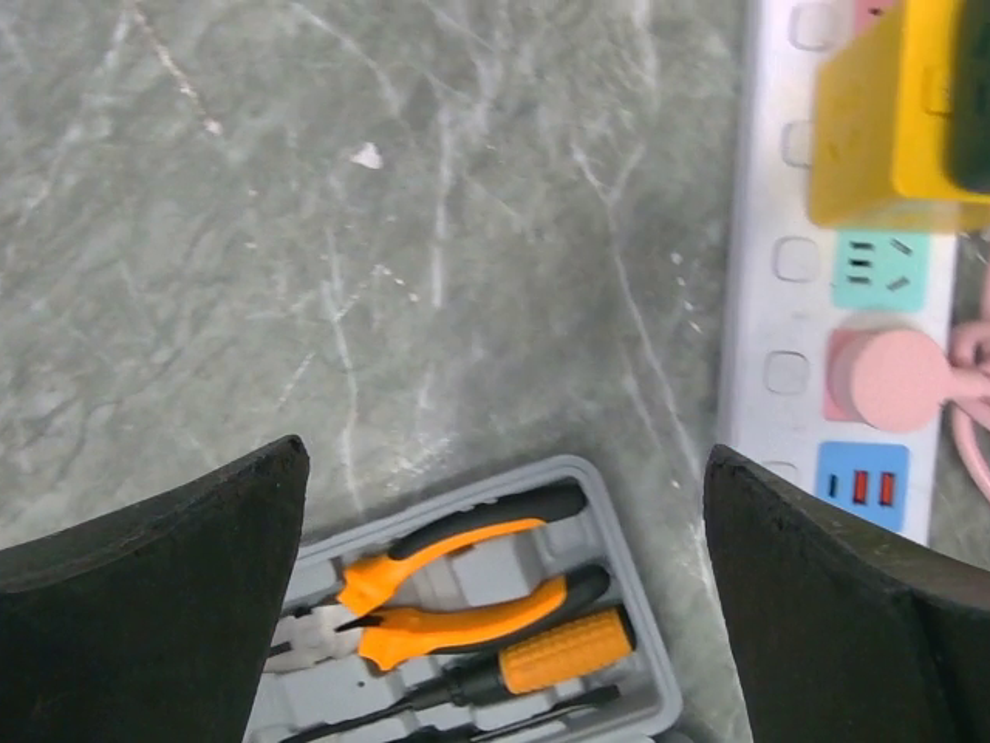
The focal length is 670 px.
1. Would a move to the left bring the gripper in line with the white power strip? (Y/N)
N
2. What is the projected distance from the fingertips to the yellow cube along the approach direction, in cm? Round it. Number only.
8
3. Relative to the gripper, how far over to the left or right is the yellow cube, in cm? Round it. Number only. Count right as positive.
11
